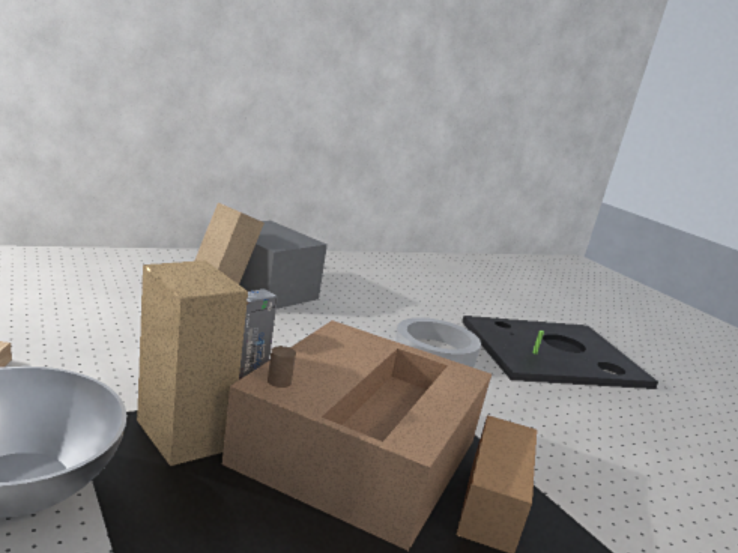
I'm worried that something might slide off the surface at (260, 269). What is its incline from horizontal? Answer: 90°.
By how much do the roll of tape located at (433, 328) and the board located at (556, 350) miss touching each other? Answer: 1in.
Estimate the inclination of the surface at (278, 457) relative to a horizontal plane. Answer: 90°.
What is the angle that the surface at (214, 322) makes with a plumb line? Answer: 0°.
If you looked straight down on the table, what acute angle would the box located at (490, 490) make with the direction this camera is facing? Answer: 12°.
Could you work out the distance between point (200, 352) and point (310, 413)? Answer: 4in.
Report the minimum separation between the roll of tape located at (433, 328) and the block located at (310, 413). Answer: 5in.
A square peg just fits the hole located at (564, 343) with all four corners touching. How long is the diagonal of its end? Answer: 2in.
